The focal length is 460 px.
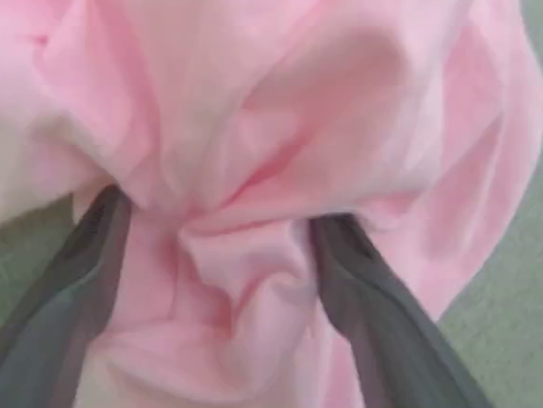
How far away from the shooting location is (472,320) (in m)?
0.173

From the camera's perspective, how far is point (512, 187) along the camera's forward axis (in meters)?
0.156

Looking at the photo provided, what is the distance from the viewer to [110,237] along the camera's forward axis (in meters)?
0.090

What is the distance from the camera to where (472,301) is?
0.574ft

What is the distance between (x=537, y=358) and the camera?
0.184m

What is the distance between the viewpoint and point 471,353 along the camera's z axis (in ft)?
0.556

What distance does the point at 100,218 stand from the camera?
9.4 cm

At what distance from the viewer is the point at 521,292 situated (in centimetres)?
18.8
